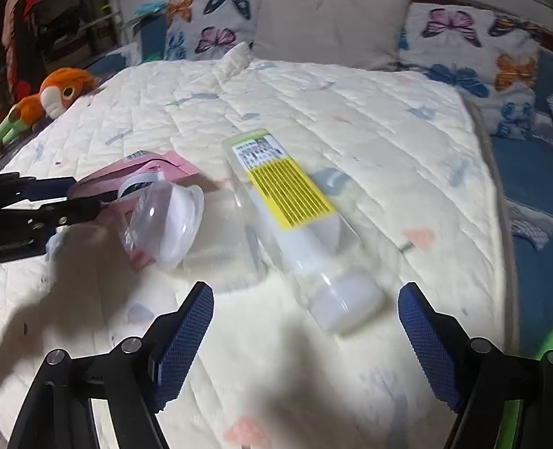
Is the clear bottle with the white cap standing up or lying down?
It is lying on its side.
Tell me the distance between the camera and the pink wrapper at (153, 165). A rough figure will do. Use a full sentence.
The z-distance from the camera to the pink wrapper at (153, 165) is 0.21 m.
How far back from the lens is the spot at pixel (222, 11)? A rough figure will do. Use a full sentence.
The estimated depth of the spot at pixel (222, 11) from the camera is 0.96 m.
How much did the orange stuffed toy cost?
The photo doesn't show its price, so I can't tell.
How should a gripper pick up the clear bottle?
Gently, around the middle of its body.
